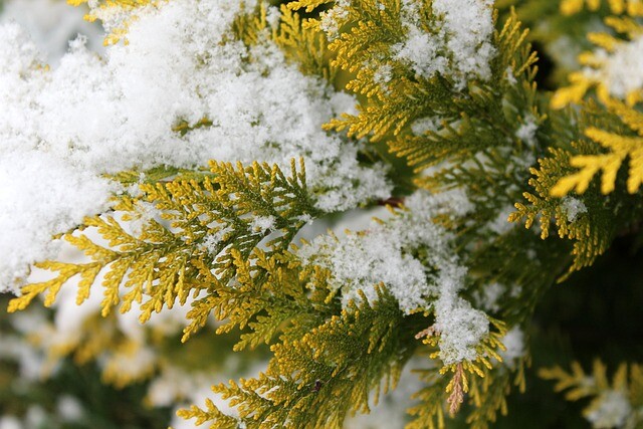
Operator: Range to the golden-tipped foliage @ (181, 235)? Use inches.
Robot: 8.2 inches
